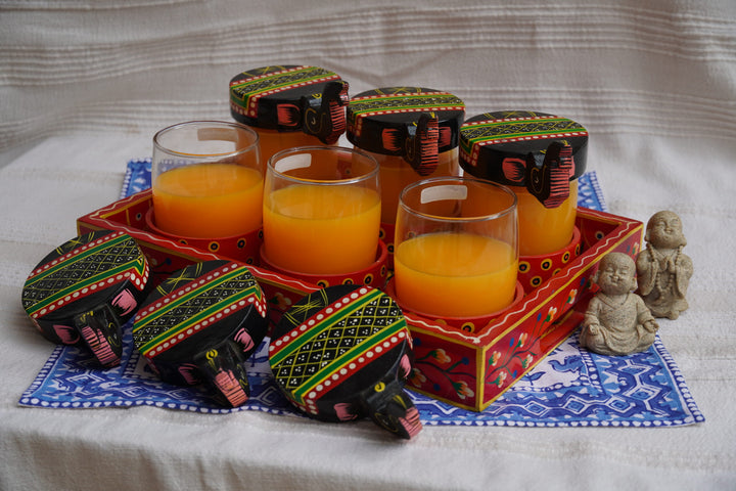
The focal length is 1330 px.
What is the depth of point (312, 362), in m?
0.832
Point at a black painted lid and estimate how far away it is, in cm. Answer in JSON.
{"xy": [290, 100], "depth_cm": 99.5}
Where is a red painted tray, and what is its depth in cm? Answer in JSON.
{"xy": [437, 342], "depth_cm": 84.7}
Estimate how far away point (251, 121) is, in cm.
101.3
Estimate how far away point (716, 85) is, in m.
1.284
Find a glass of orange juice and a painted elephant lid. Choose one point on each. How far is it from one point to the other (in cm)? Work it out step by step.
Glass of orange juice: at (456, 248), depth ≈ 86.5 cm
Painted elephant lid: at (347, 358), depth ≈ 82.7 cm
Offset in the image plane ≈ 9.9 cm
Depth offset = 86.5 - 82.7 = 3.8 cm
Total distance = sqrt(offset in the image plane^2 + depth offset^2) = sqrt(9.9^2 + 3.8^2) = 10.6 cm
